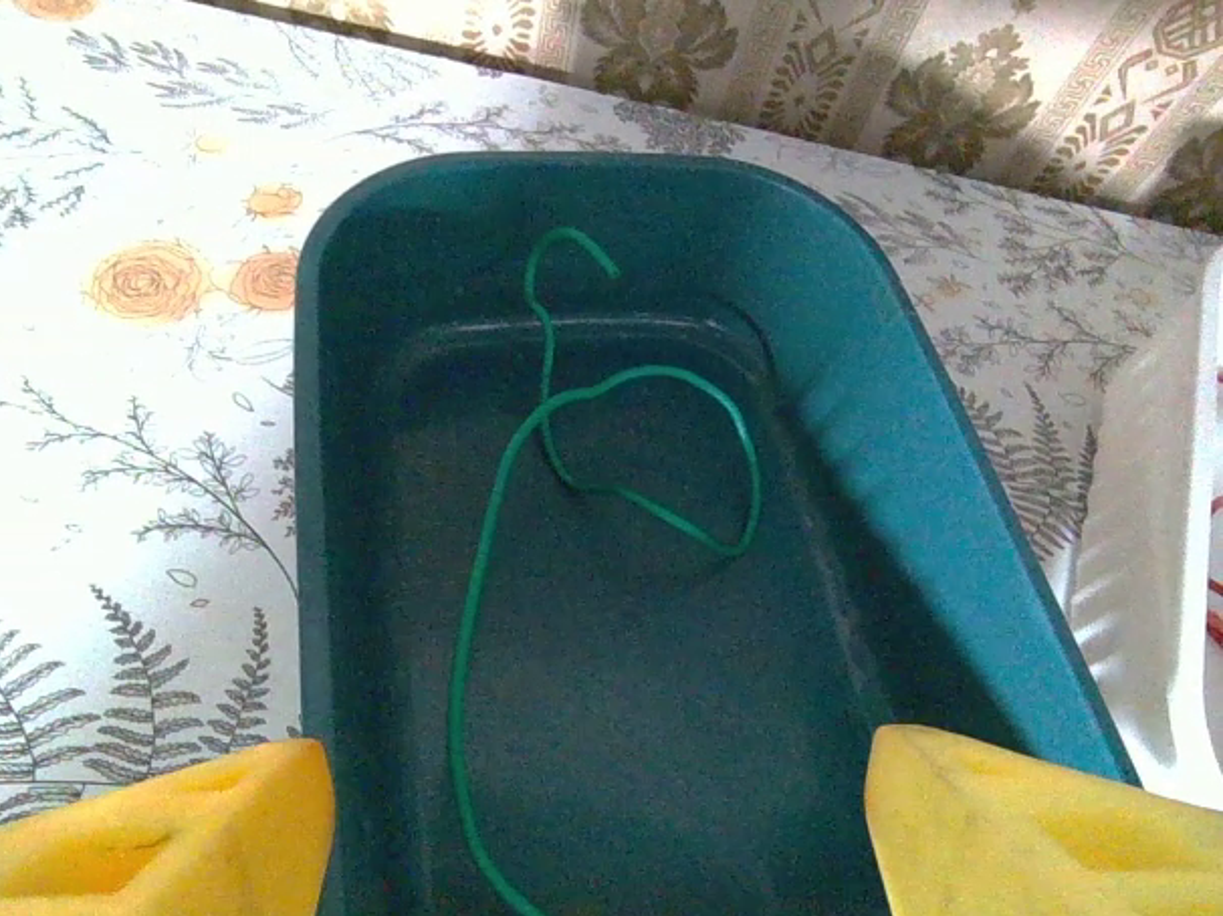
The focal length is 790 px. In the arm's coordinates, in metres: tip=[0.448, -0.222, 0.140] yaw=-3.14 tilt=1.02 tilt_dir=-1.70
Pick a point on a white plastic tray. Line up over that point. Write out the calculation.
White plastic tray: pixel (1145, 545)
Spot straight below the gripper: (500, 871)
Error right in the image ~ 0.173 m
Error up in the image ~ 0.081 m
Image right, in the arm's axes = (cos(yaw), sin(yaw)) = (cos(-3.14), sin(-3.14)) = (-1.000, -0.002)
Image up, in the arm's axes = (-sin(yaw), cos(yaw)) = (0.002, -1.000)
Move = error right * image right + error up * image up = 0.173 * (-1.000, -0.002) + 0.081 * (0.002, -1.000) = (-0.173, -0.081) m
New position = tip + move = (0.448, -0.222) + (-0.173, -0.081) = (0.275, -0.303) m
Length of the move = sqrt((-0.173)**2 + (-0.081)**2) = 0.191 m
Lined up before moving (within 0.02 m)? 0.191 >= 0.02, so no
